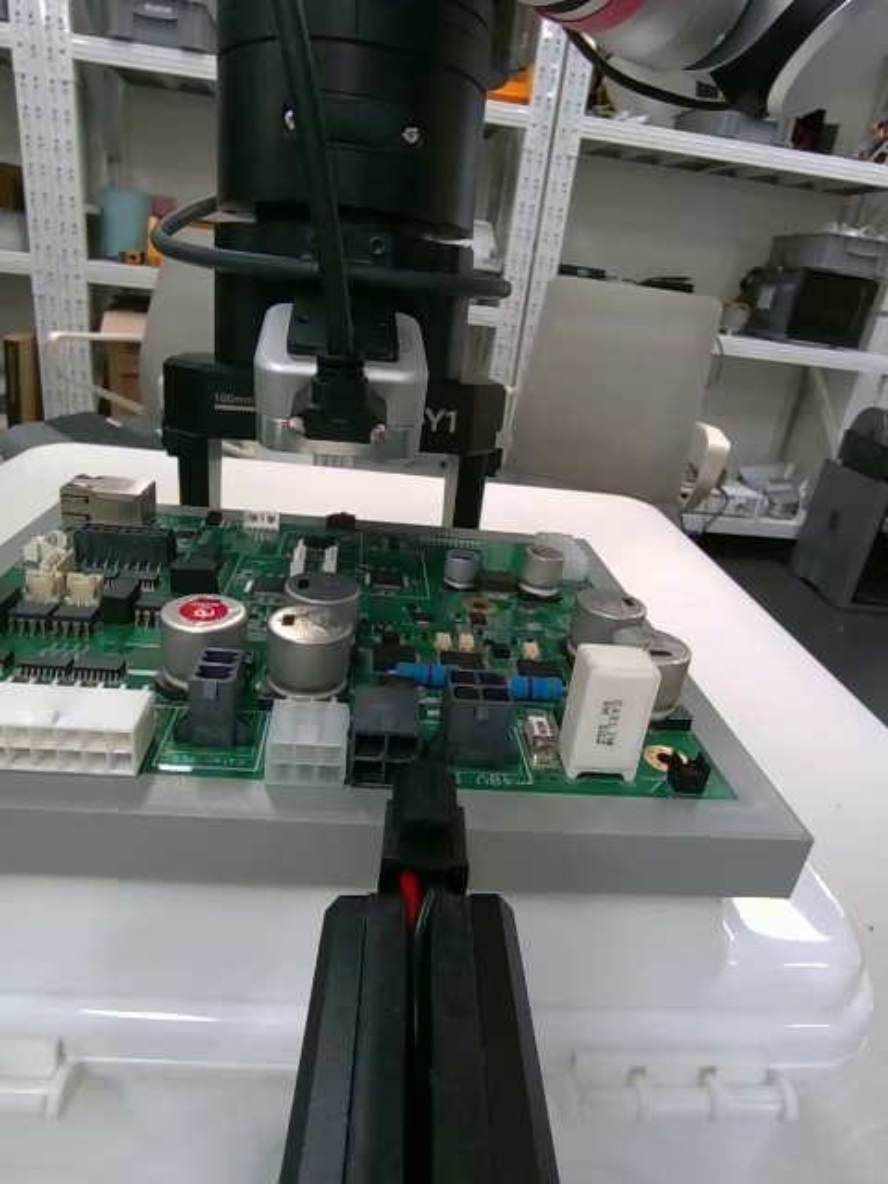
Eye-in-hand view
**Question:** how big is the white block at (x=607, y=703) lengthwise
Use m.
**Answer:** 0.025 meters

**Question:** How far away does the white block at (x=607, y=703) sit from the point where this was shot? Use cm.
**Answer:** 13.1 centimeters

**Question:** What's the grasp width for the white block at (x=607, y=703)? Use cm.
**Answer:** 1.5 centimeters

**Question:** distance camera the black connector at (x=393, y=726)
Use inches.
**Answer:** 5.3 inches

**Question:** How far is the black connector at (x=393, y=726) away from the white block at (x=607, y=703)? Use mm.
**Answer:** 39 millimeters

